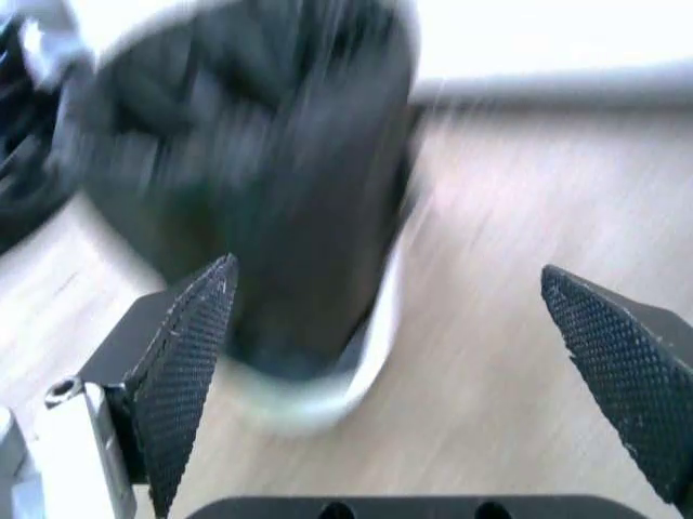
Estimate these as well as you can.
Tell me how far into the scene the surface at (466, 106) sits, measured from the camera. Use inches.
25.7 in
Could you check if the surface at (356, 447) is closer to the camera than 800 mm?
yes
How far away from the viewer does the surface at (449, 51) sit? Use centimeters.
60.7 cm
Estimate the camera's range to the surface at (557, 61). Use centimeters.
57.1 cm
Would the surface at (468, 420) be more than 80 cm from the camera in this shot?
no
